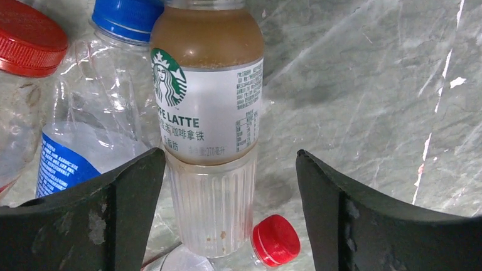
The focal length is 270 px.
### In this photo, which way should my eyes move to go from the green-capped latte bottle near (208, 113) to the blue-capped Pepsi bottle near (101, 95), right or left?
left

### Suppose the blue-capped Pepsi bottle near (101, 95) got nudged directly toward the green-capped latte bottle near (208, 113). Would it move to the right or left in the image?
right

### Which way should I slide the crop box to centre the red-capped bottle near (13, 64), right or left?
left

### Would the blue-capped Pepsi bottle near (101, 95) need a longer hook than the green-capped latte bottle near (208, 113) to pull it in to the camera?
yes

